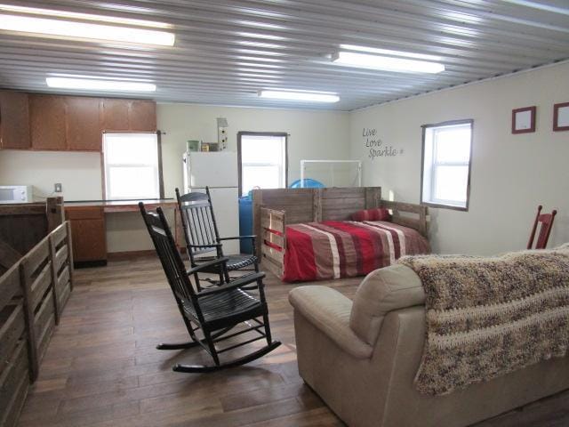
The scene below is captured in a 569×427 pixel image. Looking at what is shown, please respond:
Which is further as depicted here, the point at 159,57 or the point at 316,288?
the point at 159,57

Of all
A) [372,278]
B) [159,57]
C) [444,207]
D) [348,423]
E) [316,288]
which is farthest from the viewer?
[444,207]

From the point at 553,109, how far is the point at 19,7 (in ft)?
14.2

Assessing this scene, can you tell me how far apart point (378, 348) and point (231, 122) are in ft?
16.5

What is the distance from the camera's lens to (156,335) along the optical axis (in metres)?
3.04

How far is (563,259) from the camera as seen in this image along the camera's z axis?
1840 mm

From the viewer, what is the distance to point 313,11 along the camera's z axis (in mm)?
2492

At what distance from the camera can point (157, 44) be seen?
3.04m

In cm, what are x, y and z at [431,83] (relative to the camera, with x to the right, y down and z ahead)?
(171, -151, 459)

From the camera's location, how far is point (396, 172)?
577 cm

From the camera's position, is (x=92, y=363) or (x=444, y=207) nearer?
(x=92, y=363)

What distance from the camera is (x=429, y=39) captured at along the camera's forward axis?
3043 millimetres

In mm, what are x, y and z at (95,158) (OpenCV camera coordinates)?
(-2629, -761, 5504)

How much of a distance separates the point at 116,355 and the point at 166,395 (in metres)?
0.70

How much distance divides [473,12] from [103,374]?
3268 millimetres

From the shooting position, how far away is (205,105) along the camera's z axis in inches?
235

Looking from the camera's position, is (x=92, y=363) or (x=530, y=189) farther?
(x=530, y=189)

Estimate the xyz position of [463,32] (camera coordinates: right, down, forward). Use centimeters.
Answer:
(131, -132, 288)

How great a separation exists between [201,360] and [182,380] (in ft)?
0.86

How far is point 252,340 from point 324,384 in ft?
2.33

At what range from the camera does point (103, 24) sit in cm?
268

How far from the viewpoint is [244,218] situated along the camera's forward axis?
5.70m

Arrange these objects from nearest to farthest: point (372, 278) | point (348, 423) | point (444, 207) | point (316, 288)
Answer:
1. point (372, 278)
2. point (348, 423)
3. point (316, 288)
4. point (444, 207)
